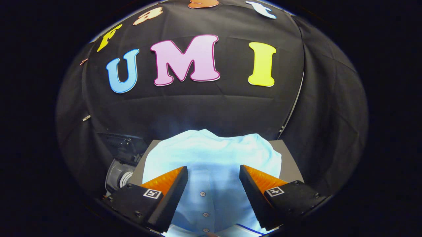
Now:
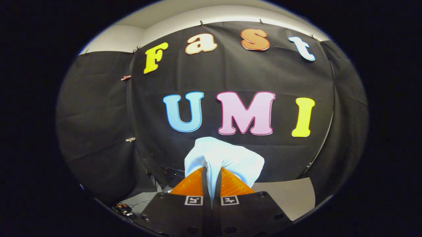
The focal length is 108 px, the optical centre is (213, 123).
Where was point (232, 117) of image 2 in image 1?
[167, 64]
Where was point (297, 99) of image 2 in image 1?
[251, 43]
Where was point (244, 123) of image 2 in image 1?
[182, 69]
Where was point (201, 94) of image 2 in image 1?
[137, 50]
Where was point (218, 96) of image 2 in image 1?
[152, 47]
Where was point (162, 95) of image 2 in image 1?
[106, 63]
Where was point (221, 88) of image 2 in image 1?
[156, 40]
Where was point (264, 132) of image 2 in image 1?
[209, 77]
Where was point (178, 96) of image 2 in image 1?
[118, 59]
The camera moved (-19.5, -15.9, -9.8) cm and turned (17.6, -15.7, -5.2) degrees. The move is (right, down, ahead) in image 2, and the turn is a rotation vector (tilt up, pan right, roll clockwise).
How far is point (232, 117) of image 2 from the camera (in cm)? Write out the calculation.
Match in image 1: (167, 64)
Lens distortion: too large to triangulate
Depth ≈ 67.7 cm
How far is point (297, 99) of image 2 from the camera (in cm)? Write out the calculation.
Match in image 1: (251, 43)
Lens distortion: too large to triangulate
Depth ≈ 53.1 cm
